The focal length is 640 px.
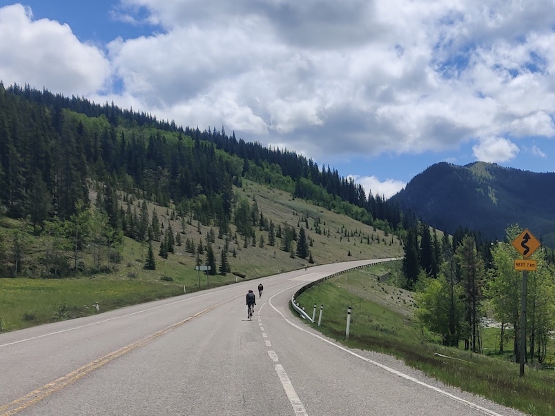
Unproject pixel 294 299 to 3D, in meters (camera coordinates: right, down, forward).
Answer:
(1.97, 8.69, 60.02)

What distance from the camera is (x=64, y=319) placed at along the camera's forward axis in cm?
4257

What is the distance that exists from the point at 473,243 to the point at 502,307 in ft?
50.2

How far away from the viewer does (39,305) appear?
51707mm

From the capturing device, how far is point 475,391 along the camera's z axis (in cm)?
1508

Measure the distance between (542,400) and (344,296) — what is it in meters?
64.9

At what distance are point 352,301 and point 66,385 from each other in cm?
6344

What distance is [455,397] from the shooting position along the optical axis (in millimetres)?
13928

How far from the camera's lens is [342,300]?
73.9 meters

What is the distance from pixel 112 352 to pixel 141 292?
51805 millimetres

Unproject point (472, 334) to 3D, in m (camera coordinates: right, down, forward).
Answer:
(20.43, 13.35, 63.61)

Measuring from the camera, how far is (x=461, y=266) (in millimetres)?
66993

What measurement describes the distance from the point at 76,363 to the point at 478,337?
180 feet

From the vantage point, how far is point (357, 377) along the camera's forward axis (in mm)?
16921

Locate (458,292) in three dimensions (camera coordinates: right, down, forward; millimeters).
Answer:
(19041, 9026, 64207)

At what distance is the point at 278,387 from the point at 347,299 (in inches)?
2465

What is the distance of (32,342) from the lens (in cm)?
2664

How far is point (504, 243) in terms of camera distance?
59459 millimetres
